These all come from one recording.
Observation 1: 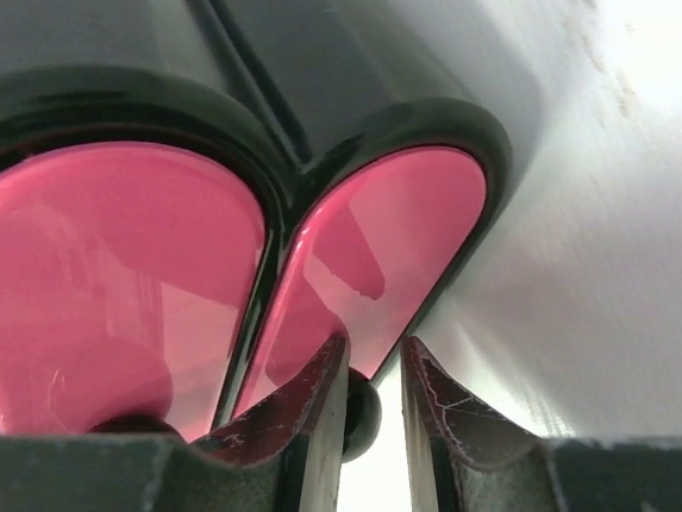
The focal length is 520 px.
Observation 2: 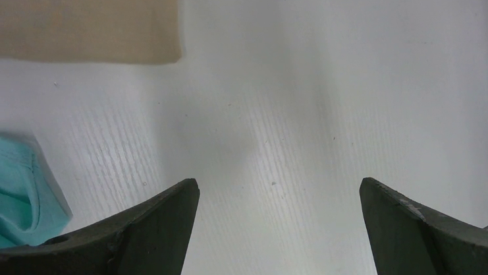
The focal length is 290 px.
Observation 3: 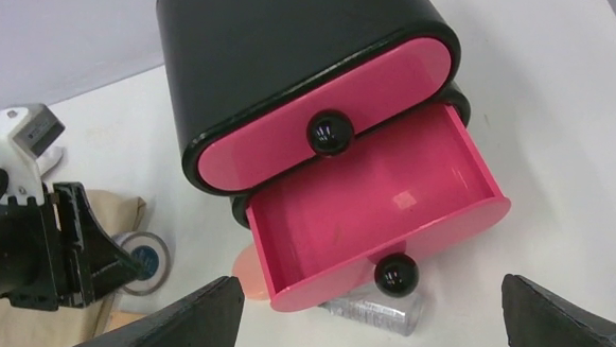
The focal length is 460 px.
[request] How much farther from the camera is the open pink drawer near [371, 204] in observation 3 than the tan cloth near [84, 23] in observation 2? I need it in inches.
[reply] 7 inches.
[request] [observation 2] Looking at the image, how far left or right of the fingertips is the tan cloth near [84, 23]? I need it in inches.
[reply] Left by 5 inches.
